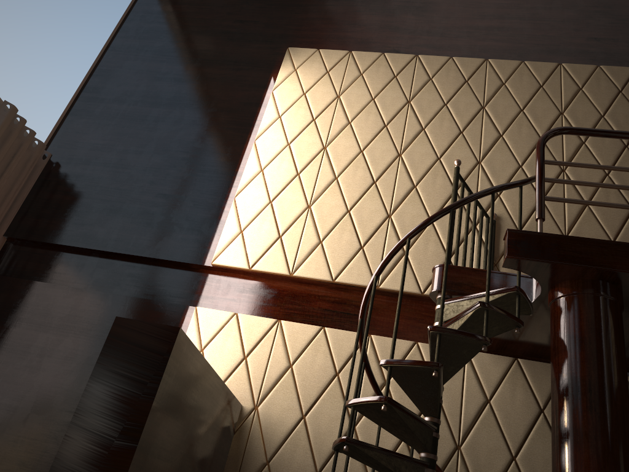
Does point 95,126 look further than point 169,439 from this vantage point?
Yes

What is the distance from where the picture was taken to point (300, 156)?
14.3 ft

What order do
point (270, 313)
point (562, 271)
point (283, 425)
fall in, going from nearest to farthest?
1. point (562, 271)
2. point (283, 425)
3. point (270, 313)

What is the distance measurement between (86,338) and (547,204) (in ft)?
11.0

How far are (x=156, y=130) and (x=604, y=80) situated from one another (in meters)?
3.78

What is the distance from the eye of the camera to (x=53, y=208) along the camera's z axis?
14.4 ft

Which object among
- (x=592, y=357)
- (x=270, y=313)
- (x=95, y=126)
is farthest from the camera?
(x=95, y=126)

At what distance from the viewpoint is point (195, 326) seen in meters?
3.66

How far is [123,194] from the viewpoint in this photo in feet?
14.4

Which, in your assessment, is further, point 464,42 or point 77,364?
point 464,42

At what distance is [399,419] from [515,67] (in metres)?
3.44

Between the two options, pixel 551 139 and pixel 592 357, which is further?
pixel 551 139

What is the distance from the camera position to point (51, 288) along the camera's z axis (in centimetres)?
397

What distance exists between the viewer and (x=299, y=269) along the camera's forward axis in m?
3.81

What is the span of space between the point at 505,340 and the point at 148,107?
3.57 metres

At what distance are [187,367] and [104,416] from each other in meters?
0.41

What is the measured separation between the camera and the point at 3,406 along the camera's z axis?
139 inches

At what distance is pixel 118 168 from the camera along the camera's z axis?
4.54 m

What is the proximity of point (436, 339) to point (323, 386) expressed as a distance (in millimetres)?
1097

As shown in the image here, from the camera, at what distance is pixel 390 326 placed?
362 cm

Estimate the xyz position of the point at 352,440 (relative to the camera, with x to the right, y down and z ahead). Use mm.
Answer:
(168, 906, 2416)

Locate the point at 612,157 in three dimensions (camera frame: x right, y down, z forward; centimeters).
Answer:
(222, -58, 405)

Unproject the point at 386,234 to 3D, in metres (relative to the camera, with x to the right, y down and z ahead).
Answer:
(0.52, -0.01, 3.91)
